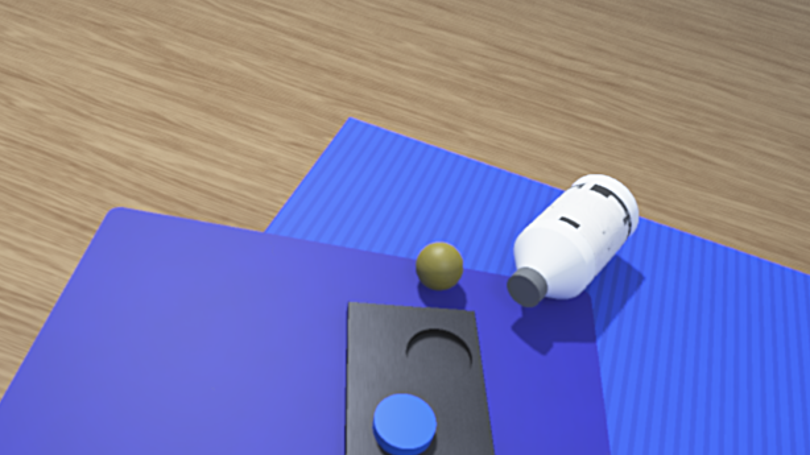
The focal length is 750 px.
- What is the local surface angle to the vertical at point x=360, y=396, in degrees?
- 90°.
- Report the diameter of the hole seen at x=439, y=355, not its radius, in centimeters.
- 5.1 centimetres.
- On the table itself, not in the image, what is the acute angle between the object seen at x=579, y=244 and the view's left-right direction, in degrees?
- 52°.
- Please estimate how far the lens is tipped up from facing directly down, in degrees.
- 47°.
